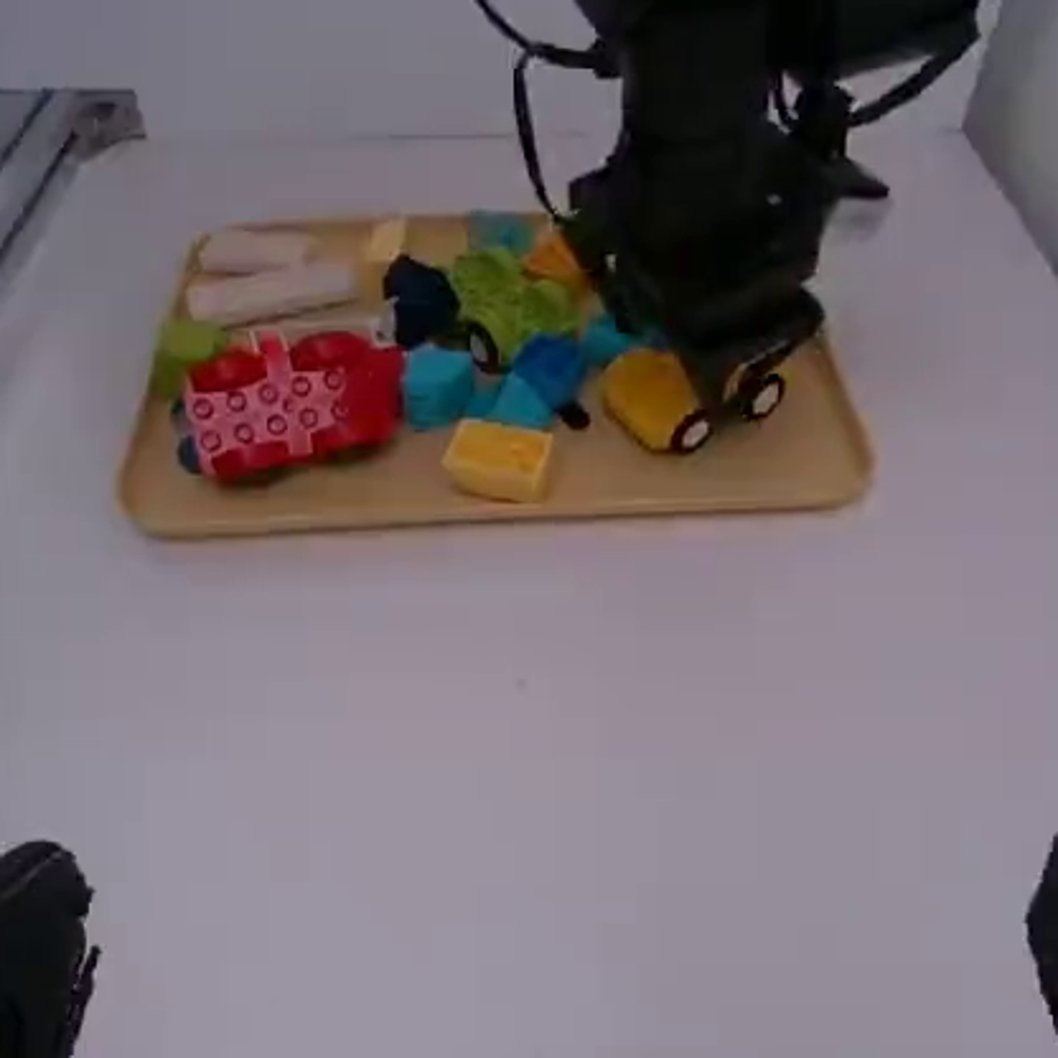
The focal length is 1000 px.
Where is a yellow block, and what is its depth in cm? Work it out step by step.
Location: (499, 464)
Endpoints: (445, 451), (547, 470)
Apparent size = √((547 − 445)² + (470 − 451)²) = 104 px
Real size ≈ 5.1 cm
Distance = focal length × real size ÷ apparent size = 1000 × 5.1 ÷ 104 = 49.0 cm
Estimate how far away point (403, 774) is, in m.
0.400
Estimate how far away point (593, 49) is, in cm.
40.4
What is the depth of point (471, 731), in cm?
41.4
